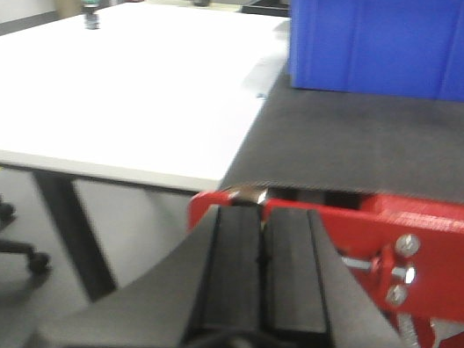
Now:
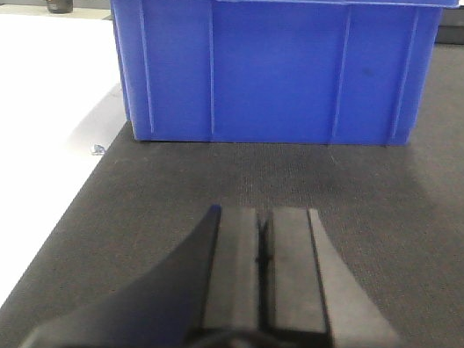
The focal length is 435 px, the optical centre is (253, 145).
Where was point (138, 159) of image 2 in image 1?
[298, 97]
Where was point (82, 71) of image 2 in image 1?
[234, 47]
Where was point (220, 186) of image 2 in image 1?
[358, 115]
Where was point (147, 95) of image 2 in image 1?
[307, 54]
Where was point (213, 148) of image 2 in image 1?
[349, 95]
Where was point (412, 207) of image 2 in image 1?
out of view
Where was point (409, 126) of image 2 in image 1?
out of view
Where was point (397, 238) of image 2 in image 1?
out of view
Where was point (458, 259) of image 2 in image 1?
out of view
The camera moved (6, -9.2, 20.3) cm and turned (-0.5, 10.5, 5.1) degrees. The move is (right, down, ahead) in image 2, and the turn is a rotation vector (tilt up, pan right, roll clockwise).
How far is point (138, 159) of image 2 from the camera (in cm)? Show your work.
In image 1: (298, 97)
Lens distortion: small
Without the rotation = (298, 97) rotated by (0.5, -10.5, -5.1) degrees = (214, 93)
Disparity in x = 214 - 138 = 76 px
Pixels from centre = 214 - 253 = -39 px
Depth = (focal length * move right - pixels from centre * move ahead) / disparity = (435 * 6 - (-39) * 20.3) / 76 = (2610 - (-791.7)) / 76 = 3401.7 / 76 = 44.8 cm
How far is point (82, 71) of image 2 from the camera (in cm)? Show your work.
In image 1: (234, 47)
Lens distortion: small
Without the rotation = (234, 47) rotated by (0.5, -10.5, -5.1) degrees = (143, 46)
Disparity in x = 143 - 82 = 61 px
Pixels from centre = 143 - 253 = -110 px
Depth = (focal length * move right - pixels from centre * move ahead) / disparity = (435 * 6 - (-110) * 20.3) / 61 = (2610 - (-2233)) / 61 = 4843 / 61 = 79.4 cm
